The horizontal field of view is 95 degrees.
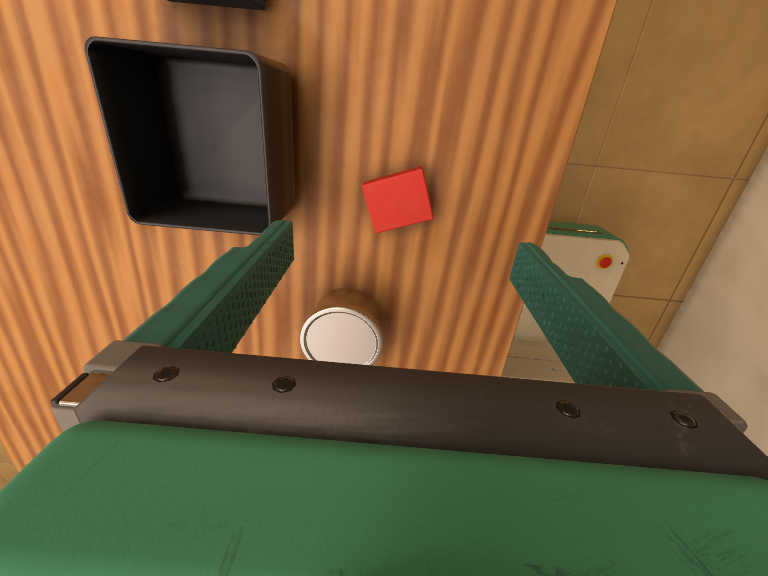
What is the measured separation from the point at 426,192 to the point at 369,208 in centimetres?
5.7

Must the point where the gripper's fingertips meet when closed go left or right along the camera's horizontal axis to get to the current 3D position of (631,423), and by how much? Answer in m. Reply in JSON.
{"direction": "right", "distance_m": 0.038}

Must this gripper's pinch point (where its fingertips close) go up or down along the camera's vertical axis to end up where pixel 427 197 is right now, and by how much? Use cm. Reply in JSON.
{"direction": "up", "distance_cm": 6.5}

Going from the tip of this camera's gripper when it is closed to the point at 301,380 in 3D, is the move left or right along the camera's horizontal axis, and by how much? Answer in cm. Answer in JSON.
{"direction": "left", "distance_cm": 2.9}

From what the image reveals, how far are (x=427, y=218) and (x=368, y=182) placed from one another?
2.62 inches

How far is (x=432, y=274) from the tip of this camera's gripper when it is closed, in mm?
192

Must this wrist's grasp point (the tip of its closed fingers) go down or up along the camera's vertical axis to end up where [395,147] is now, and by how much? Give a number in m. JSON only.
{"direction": "up", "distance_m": 0.111}

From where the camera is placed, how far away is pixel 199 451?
0.186ft

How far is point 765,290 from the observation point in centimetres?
105.8

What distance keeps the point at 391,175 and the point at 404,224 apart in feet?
0.158

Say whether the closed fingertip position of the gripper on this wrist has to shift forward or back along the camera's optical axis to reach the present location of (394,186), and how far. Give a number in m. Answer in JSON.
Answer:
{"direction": "forward", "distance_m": 0.126}

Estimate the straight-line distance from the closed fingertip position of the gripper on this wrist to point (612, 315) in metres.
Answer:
0.110

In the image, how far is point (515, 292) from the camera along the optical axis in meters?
0.400

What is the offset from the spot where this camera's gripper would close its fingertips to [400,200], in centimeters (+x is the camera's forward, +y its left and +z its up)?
(13.2, -0.4, 6.2)

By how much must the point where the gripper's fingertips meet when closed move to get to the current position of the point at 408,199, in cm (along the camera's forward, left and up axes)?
(13.2, -1.2, 6.3)

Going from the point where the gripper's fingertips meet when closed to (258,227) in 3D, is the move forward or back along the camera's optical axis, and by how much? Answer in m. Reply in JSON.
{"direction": "forward", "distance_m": 0.098}

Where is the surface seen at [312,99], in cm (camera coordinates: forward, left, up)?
(31.8, 6.4, 17.0)

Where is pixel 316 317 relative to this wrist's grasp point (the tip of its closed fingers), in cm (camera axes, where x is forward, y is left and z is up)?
(15.1, 8.0, -5.2)

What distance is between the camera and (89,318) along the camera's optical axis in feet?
1.437

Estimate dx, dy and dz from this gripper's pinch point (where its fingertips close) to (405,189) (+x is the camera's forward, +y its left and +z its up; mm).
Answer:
(127, -9, 71)
